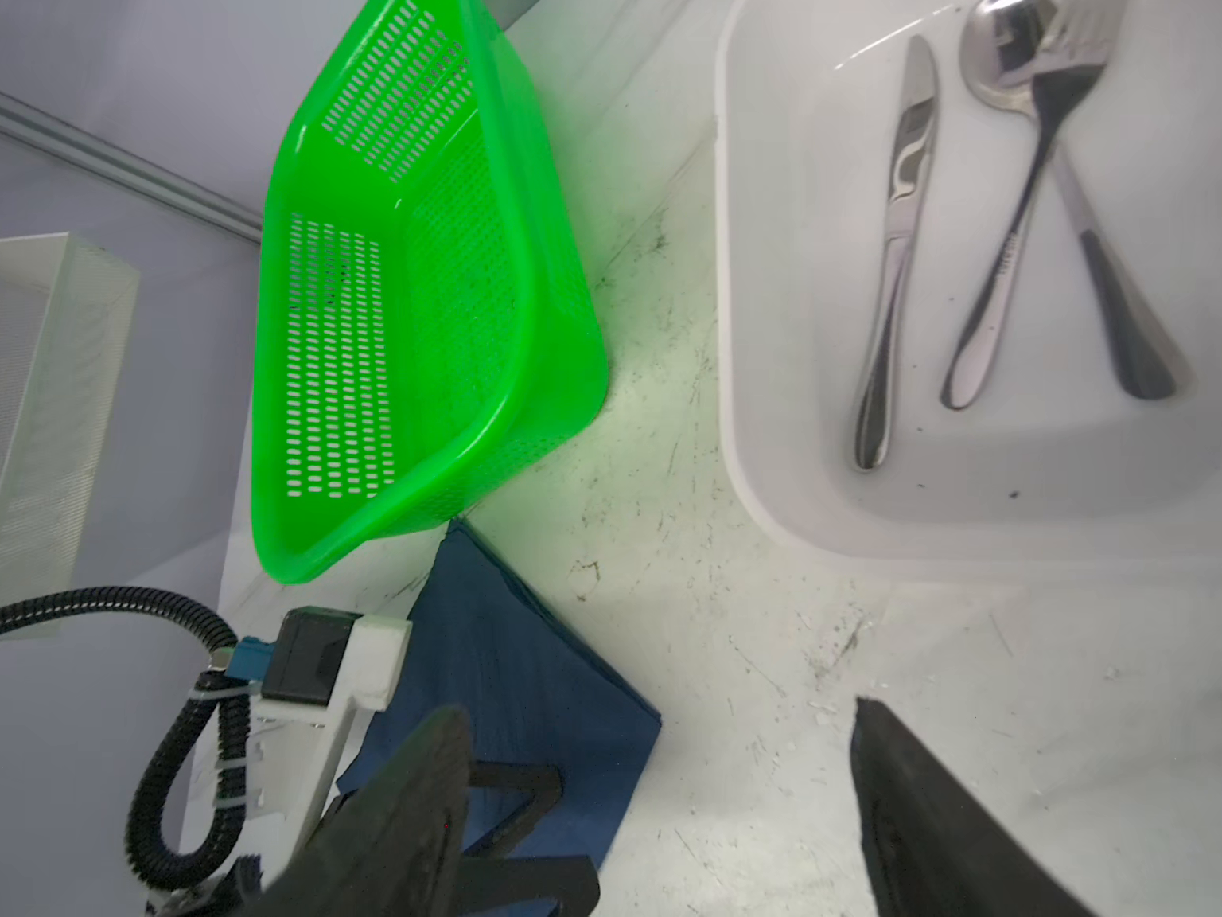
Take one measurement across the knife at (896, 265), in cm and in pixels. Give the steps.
True span ≈ 18.4 cm
Opposite edges: (868, 470), (927, 42)
Span in pixels = √((927 − 868)² + (470 − 42)²) = 432 px
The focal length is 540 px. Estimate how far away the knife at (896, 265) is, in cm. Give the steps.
Distance = focal length × true span ÷ span in pixels = 540 × 18.4 ÷ 432 = 23.0 cm
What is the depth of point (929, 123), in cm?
23.6
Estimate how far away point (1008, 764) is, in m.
0.180
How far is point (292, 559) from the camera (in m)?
0.309
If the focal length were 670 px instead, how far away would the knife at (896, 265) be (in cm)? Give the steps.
Distance = focal length × true span ÷ span in pixels = 670 × 18.4 ÷ 432 = 28.5 cm
